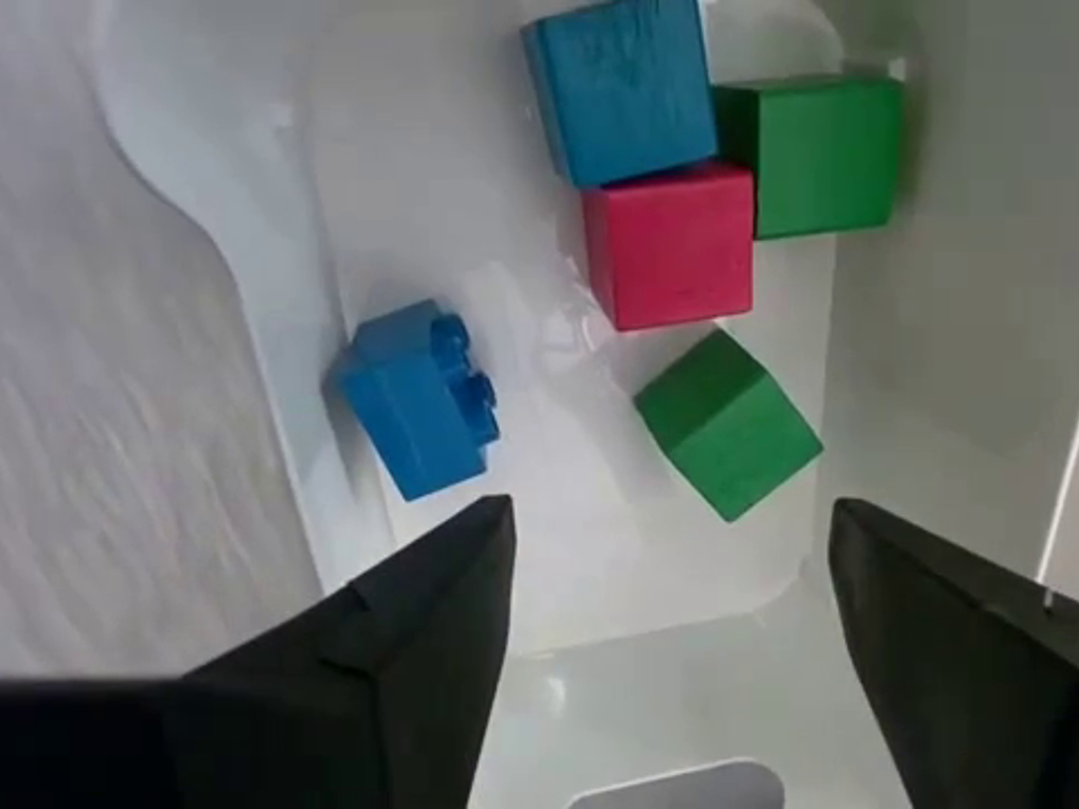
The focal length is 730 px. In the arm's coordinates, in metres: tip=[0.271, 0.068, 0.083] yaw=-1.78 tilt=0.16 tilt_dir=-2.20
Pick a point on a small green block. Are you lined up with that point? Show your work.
Small green block: at (736, 439)
Where the gripper would land: (599, 337)
Offset right in the picture ≈ 0.029 m
Offset up in the picture ≈ -0.017 m
Picture right, in the arm's axes = (cos(yaw), sin(yaw)) = (cos(-1.78), sin(-1.78)) = (-0.208, -0.978)
Picture up, in the arm's axes = (-sin(yaw), cos(yaw)) = (0.978, -0.208)
Move = offset right * picture right + offset up * picture up = 0.029 * (-0.208, -0.978) + (-0.017) * (0.978, -0.208) = (-0.023, -0.025) m
New position = tip + move = (0.271, 0.068) + (-0.023, -0.025) = (0.248, 0.043) m
Length of the move = sqrt((-0.023)^2 + (-0.025)^2) = 0.034 m
Lined up (within 0.02 m)? 0.034 >= 0.02, so no
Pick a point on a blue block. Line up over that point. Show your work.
Blue block: at (416, 392)
Where the gripper would land: (599, 337)
Offset right in the picture ≈ -0.042 m
Offset up in the picture ≈ 0.001 m
Picture right, in the arm's axes = (cos(yaw), sin(yaw)) = (cos(-1.78), sin(-1.78)) = (-0.208, -0.978)
Picture up, in the arm's axes = (-sin(yaw), cos(yaw)) = (0.978, -0.208)
Move = offset right * picture right + offset up * picture up = -0.042 * (-0.208, -0.978) + 0.001 * (0.978, -0.208) = (0.010, 0.041) m
New position = tip + move = (0.271, 0.068) + (0.010, 0.041) = (0.281, 0.109) m
Length of the move = sqrt(0.010^2 + 0.041^2) = 0.042 m
Lined up to begin with (within 0.02 m)? 0.042 >= 0.02, so no
